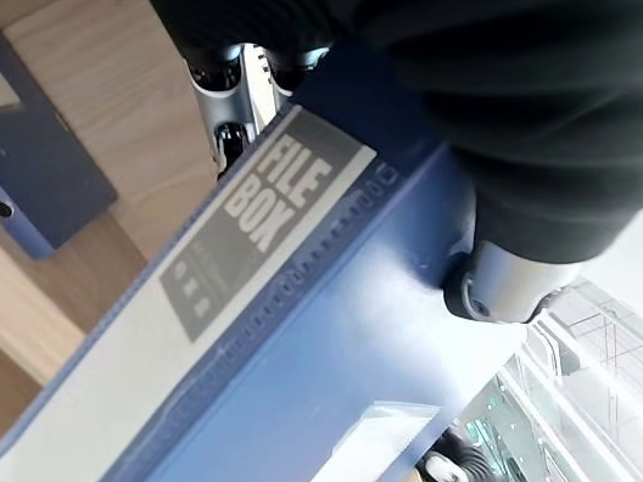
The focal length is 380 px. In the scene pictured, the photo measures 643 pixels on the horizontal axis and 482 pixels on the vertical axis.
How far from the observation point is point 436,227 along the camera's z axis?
8.8 centimetres

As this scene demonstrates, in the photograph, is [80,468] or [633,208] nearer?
[633,208]

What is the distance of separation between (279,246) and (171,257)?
0.111 ft

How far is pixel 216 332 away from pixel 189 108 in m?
0.658

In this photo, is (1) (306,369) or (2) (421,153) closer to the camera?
(2) (421,153)

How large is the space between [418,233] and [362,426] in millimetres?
88

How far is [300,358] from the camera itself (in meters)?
0.093

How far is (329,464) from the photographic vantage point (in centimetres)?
13.7

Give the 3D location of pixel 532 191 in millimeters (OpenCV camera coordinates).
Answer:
(36, -8, 64)

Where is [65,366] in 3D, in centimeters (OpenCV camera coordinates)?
(-7.2, 3.6, 10.9)

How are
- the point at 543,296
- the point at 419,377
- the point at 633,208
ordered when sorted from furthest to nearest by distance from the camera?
1. the point at 419,377
2. the point at 543,296
3. the point at 633,208

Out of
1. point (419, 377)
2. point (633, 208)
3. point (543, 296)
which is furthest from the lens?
point (419, 377)

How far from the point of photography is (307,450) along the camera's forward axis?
0.122m

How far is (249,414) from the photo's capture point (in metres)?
0.097

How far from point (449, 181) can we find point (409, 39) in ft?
0.104

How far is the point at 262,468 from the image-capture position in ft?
0.378

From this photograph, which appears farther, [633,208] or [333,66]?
[333,66]

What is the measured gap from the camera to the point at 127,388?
0.096m

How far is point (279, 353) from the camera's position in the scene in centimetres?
8.6

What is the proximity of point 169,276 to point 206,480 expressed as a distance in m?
0.056

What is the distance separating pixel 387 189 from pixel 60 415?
10.5 cm

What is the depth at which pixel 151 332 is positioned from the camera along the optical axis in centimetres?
9.7

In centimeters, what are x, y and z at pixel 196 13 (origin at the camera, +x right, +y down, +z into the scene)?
(-2.7, -4.8, 8.4)
